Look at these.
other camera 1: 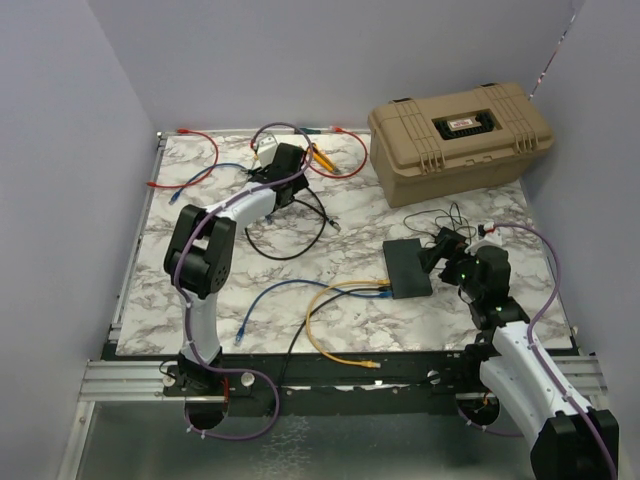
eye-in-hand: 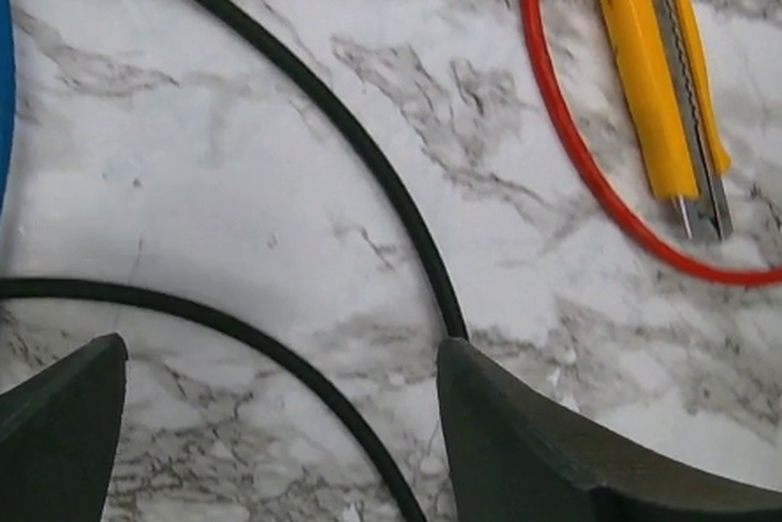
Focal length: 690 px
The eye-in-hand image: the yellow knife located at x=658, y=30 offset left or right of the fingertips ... right by 12.5 cm
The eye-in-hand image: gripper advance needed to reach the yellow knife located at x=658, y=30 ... 12.9 cm
